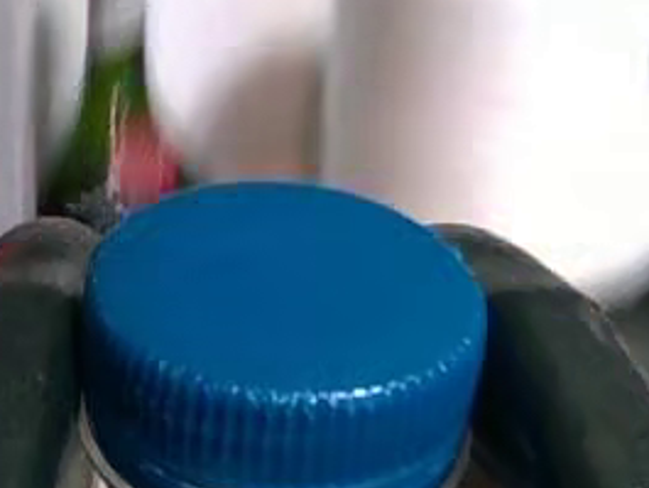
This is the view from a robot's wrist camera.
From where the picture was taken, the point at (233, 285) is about 7.6 cm away.
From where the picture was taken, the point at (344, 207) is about 8.8 cm away.
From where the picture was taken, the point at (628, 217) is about 50.1 cm away.
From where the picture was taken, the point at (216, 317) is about 7.2 cm away.
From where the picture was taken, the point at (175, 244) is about 8.0 cm away.
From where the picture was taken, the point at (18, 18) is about 29.8 cm away.
